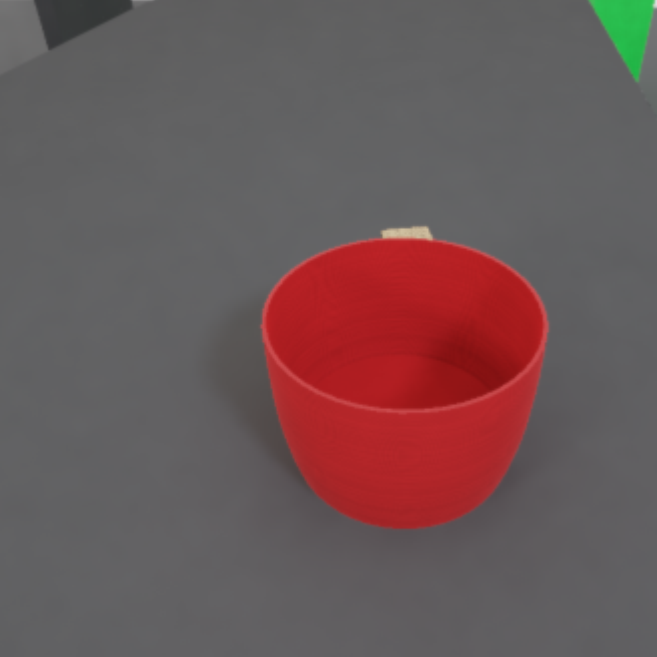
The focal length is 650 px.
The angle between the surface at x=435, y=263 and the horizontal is 89 deg.
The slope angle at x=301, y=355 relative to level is 84 deg.
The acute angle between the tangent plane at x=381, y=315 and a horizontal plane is 84 deg.
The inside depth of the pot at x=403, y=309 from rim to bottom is 2.7 inches.
